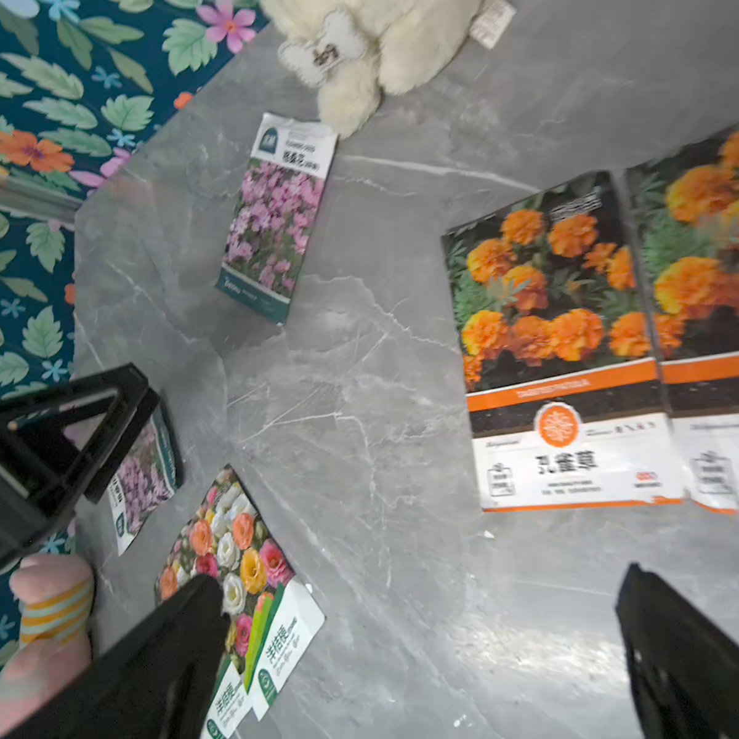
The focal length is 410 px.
How far to the side of the end effector does the seed packets at (558, 332) lie? Use cm. Number only. Positive means right.
8.7

If I'm looking through this camera, how far away is the seed packets at (558, 332)? Use cm. Number only.
24.7

